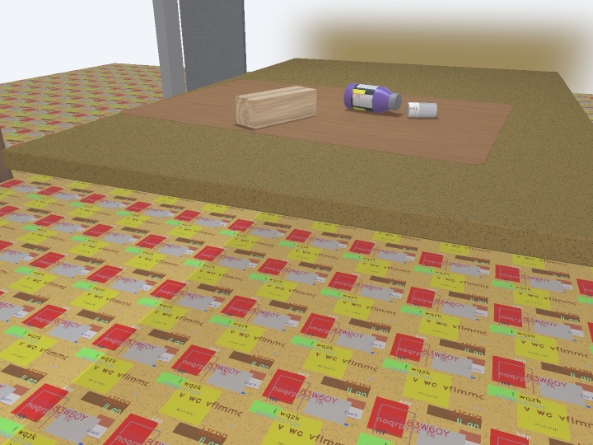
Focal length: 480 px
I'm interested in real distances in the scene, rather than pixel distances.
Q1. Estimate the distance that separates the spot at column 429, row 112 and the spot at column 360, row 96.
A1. 130 mm

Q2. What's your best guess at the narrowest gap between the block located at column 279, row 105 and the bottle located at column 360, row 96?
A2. 68 mm

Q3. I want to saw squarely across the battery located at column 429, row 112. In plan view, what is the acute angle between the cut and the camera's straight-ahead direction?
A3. 1 deg

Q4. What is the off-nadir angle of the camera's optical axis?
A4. 65 deg

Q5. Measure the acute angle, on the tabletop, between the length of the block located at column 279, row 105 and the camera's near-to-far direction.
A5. 45 deg

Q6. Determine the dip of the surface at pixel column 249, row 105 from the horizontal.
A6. 90 deg

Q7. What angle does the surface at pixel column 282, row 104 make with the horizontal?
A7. 90 deg

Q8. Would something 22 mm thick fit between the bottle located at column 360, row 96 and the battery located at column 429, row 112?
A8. No

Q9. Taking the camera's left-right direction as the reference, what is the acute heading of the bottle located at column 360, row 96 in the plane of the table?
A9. 36 deg

